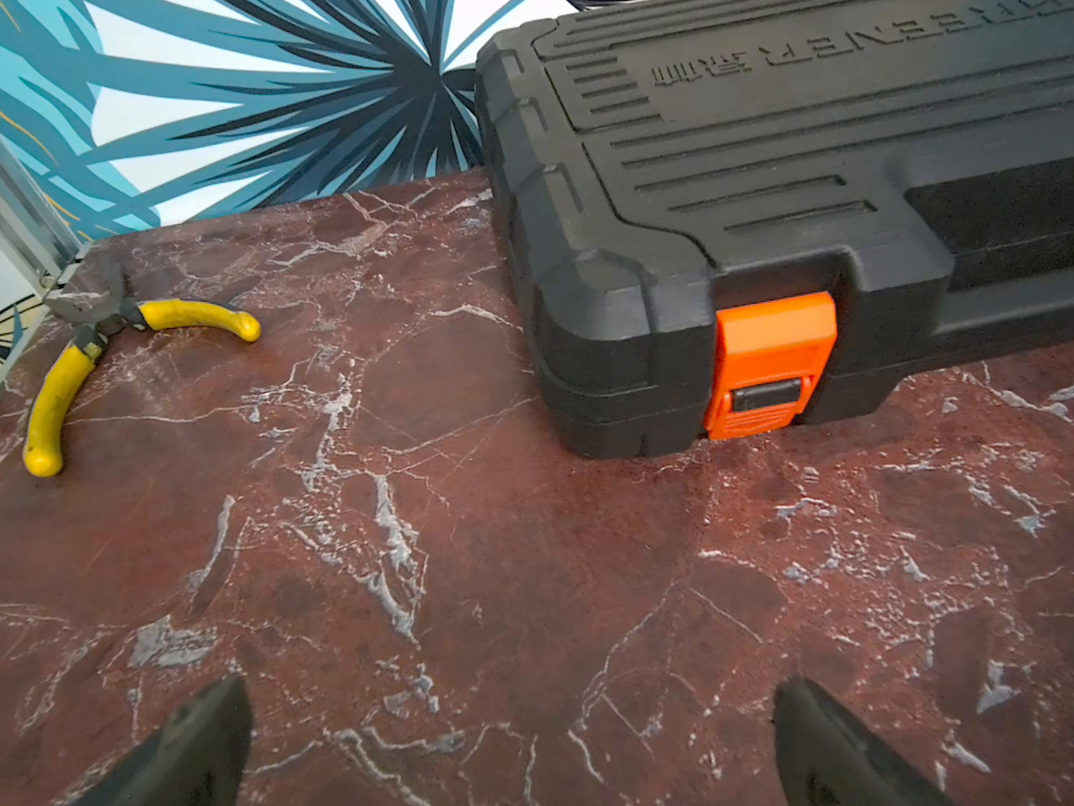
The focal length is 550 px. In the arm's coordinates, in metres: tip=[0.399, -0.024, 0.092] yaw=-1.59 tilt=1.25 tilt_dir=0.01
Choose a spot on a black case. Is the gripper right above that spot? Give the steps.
Black case: pixel (977, 134)
Spot straight below the gripper: (534, 804)
Offset right in the image ≈ 0.174 m
Offset up in the image ≈ 0.172 m
Image right, in the arm's axes = (cos(yaw), sin(yaw)) = (cos(-1.59), sin(-1.59)) = (-0.019, -1.000)
Image up, in the arm's axes = (-sin(yaw), cos(yaw)) = (1.000, -0.019)
Move = offset right · image right + offset up · image up = 0.174 · (-0.019, -1.000) + 0.172 · (1.000, -0.019) = (0.169, -0.177) m
New position = tip + move = (0.399, -0.024) + (0.169, -0.177) = (0.568, -0.201) m
Length of the move = √(0.169² + (-0.177)²) = 0.245 m
Lined up (within 0.02 m)? 0.245 ≥ 0.02, so no
